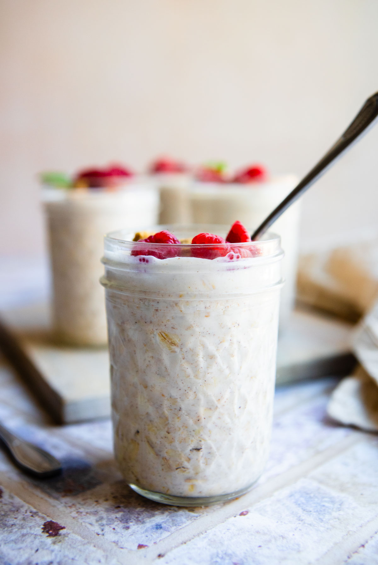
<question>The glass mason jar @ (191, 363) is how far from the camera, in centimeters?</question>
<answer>About 30.0 cm.</answer>
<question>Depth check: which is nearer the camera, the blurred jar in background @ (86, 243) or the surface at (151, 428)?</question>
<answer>It looks like the surface at (151, 428) is nearer.</answer>
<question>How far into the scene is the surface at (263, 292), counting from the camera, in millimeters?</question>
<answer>The depth is 305 mm.</answer>
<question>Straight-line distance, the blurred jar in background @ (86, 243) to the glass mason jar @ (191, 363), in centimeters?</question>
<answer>Around 15.5 cm.</answer>
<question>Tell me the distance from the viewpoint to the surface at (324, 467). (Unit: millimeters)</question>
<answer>Roughly 331 mm from the viewpoint.</answer>
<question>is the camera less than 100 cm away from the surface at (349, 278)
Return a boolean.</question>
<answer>true</answer>
